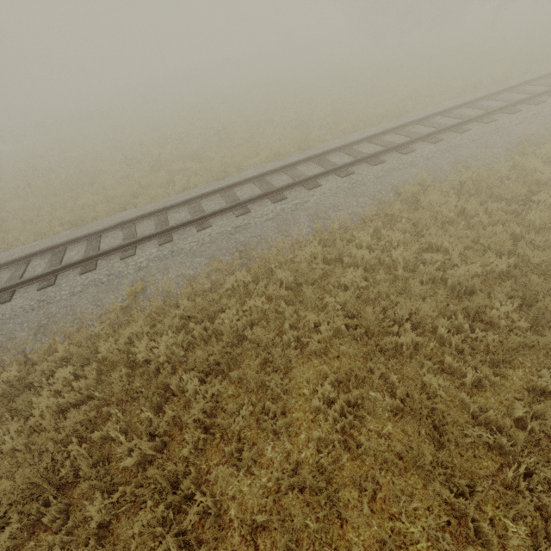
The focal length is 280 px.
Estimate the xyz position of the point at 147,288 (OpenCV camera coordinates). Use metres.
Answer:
(-3.18, 0.33, 6.86)

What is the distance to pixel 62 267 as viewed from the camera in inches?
297

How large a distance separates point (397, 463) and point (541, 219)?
6191mm

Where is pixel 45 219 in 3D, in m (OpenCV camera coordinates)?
(-9.97, -2.44, 11.92)

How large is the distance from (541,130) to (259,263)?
35.3 feet

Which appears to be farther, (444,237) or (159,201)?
(159,201)

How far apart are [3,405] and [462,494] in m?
7.89

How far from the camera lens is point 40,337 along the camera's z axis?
630 centimetres

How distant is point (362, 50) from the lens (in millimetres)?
32312

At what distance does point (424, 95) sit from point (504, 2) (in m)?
21.5

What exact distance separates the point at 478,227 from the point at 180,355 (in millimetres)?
7169

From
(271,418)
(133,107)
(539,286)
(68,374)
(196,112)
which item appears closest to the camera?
(271,418)

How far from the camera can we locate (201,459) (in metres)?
4.25

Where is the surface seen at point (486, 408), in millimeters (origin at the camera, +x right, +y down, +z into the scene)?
(3132, 1971, 4082)

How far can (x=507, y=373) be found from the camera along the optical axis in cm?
416

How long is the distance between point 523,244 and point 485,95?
9.63 m

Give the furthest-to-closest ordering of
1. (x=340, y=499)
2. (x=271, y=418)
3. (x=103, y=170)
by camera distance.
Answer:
(x=103, y=170)
(x=271, y=418)
(x=340, y=499)

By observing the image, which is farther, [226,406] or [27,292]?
[27,292]

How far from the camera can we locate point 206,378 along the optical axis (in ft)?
16.9

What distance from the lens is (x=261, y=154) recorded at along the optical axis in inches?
507

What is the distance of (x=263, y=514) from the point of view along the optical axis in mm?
3477

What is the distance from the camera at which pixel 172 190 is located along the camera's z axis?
451 inches

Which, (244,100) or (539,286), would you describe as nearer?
(539,286)
